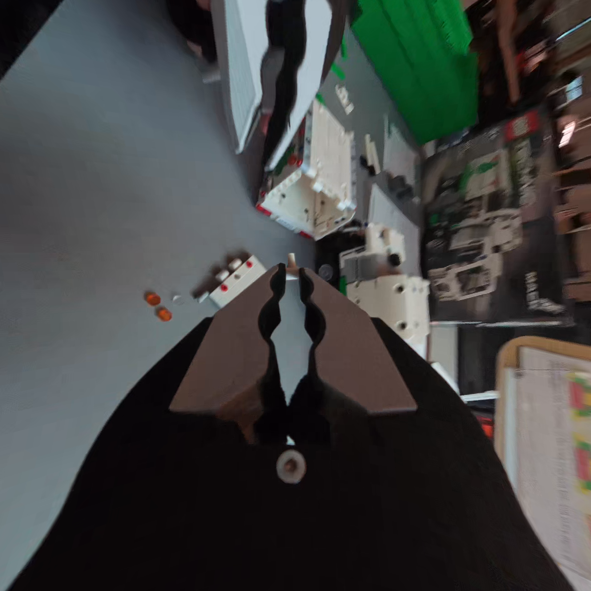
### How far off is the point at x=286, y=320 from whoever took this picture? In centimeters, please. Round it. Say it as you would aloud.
twenty-five centimetres

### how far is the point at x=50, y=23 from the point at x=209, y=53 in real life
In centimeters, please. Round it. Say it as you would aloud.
ten centimetres

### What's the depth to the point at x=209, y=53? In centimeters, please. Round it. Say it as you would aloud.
fifteen centimetres

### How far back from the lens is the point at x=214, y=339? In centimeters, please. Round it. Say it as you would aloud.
nine centimetres

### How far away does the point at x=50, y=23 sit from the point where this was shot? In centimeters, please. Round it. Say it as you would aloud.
fifteen centimetres

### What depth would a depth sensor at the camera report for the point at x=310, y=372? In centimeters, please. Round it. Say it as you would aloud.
eight centimetres

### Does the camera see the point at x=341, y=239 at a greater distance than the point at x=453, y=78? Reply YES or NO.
NO

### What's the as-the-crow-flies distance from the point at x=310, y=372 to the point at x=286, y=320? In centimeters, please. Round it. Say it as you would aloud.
seventeen centimetres

